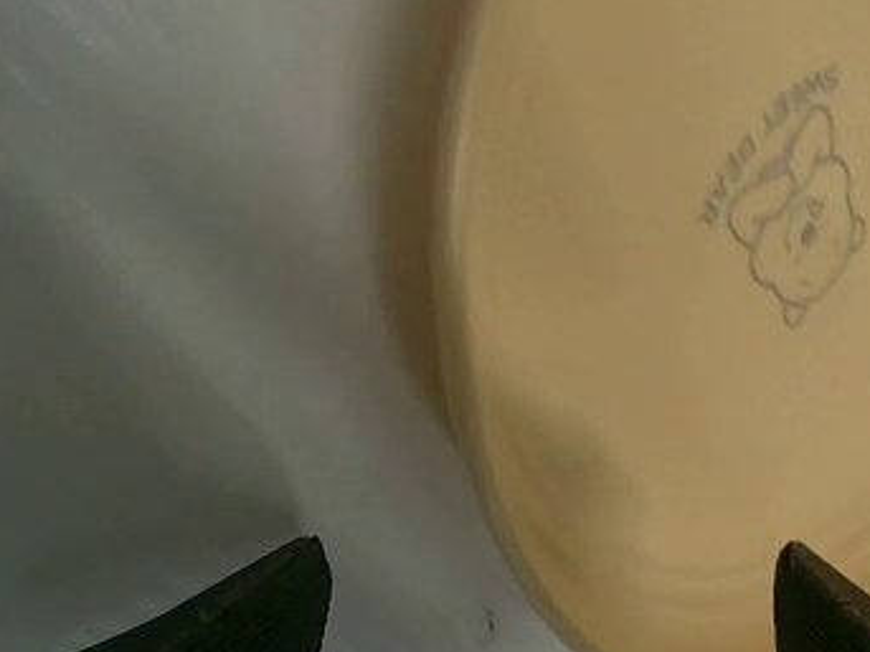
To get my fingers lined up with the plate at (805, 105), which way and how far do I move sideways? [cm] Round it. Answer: 5 centimetres to the right.
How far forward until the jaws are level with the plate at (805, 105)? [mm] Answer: 97 millimetres.
